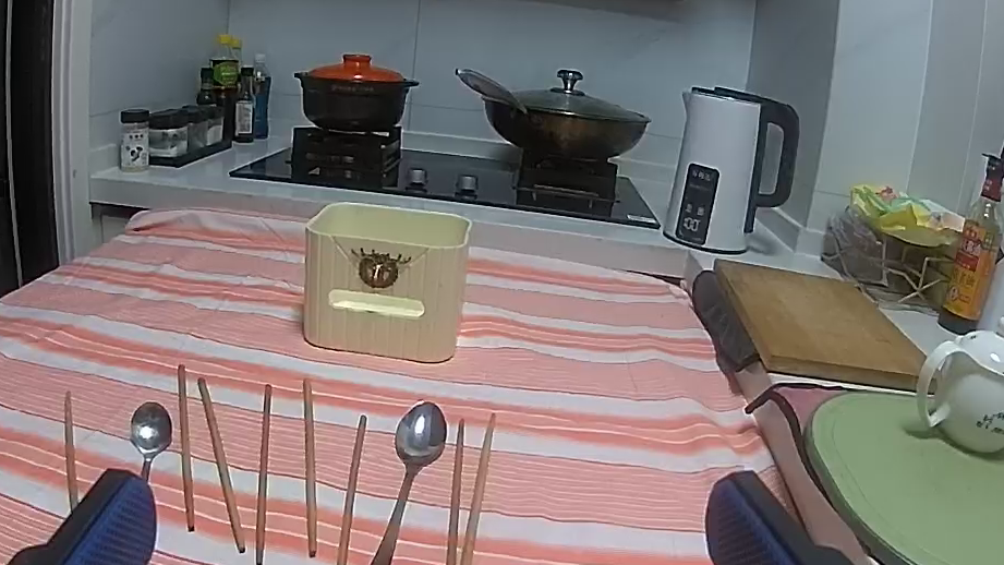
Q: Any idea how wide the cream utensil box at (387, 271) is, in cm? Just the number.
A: 15.9
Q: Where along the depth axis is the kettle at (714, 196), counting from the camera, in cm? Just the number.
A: 93.3
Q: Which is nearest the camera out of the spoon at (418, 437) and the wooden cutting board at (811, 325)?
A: spoon
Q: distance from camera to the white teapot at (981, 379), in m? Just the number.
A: 0.392
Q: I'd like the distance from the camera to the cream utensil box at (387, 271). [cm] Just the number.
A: 65.6
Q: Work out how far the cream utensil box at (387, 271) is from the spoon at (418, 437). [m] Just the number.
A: 0.190
